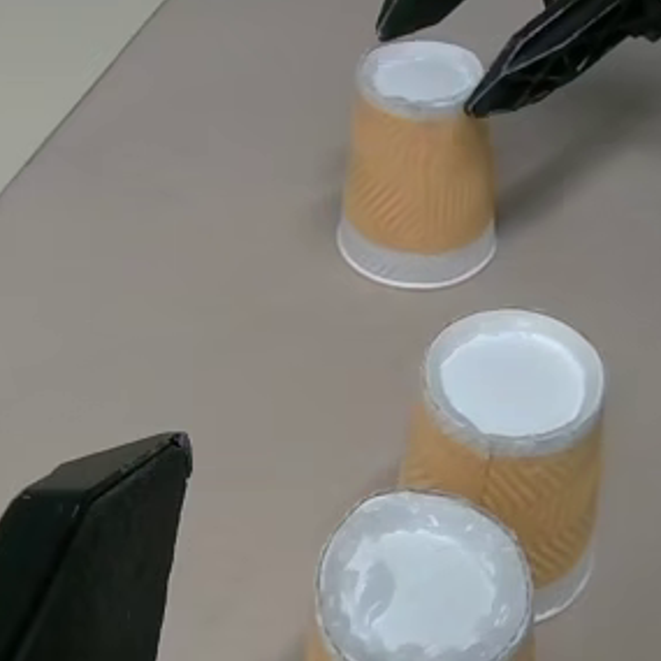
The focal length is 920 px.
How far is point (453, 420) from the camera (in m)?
0.25
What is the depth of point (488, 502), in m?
0.26
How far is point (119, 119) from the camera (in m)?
0.48
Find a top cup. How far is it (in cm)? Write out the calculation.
Location: (418, 195)
Endpoints: (417, 42), (417, 288)
Size in pixels = 288 - 42 = 246 px
Physical size ≈ 10.1 cm
Depth = focal length · physical size / size in pixels = 920 · 10.1 / 246 = 37.8 cm
